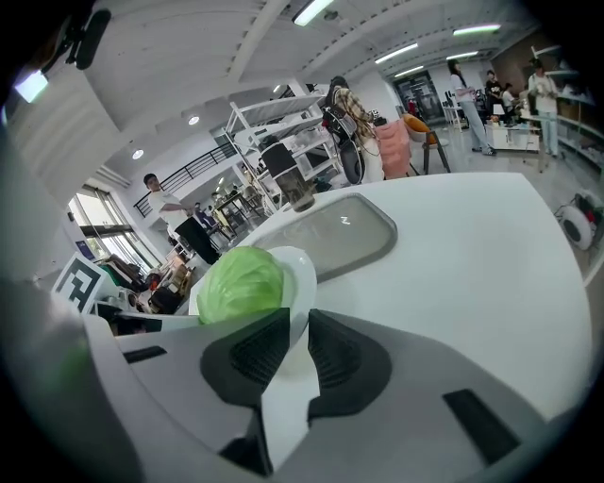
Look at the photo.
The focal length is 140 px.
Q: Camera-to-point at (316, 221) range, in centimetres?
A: Approximately 35.2 centimeters.
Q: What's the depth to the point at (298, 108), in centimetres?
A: Approximately 221.3 centimeters.
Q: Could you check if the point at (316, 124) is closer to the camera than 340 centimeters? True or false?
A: true
